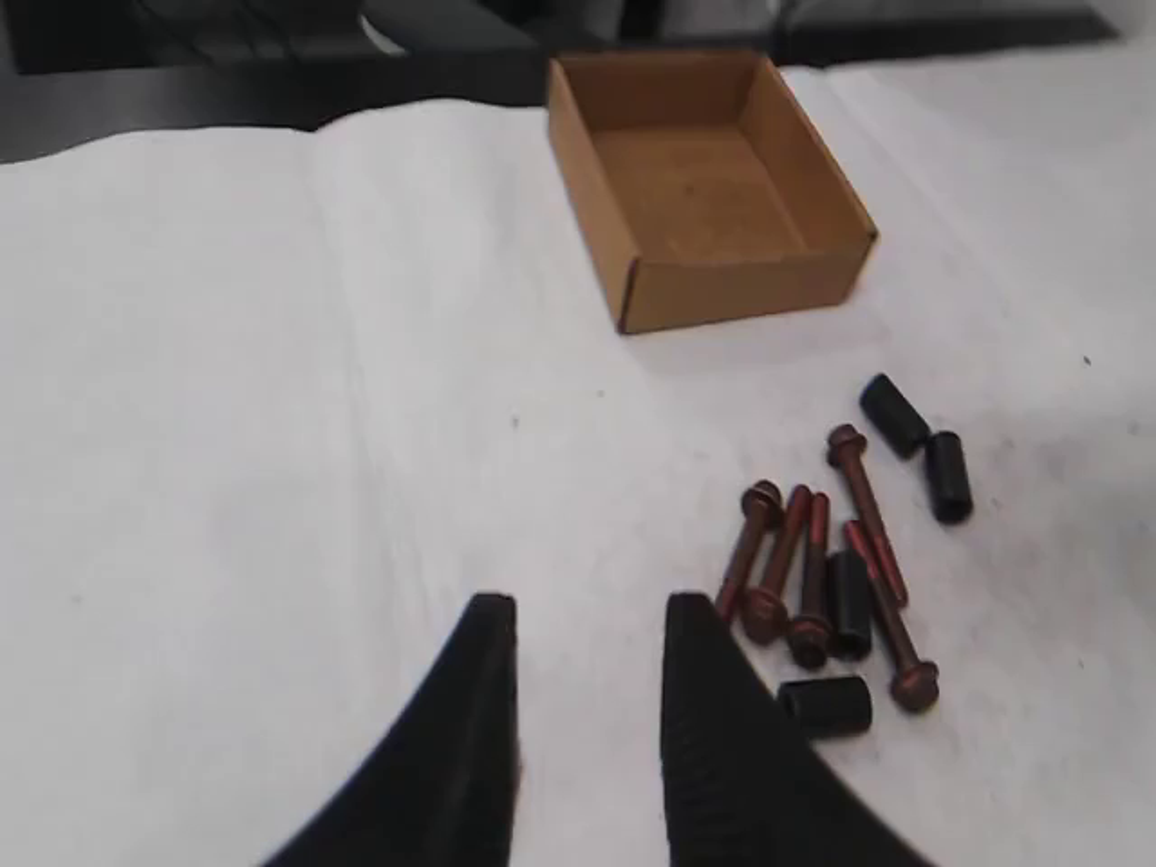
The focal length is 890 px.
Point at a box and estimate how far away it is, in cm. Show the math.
Pixel: (743, 284)
Edge pixels: (569, 199), (835, 160)
Span in pixels = sqrt((835 - 569)**2 + (199 - 160)**2) = 269 px
Real span ~ 13.9 cm
Depth = focal length * real span / span in pixels = 890 * 13.9 / 269 = 46.0 cm
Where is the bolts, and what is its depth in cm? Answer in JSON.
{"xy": [813, 560], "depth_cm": 34.5}
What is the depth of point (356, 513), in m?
0.337
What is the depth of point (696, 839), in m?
0.095
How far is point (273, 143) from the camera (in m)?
0.471
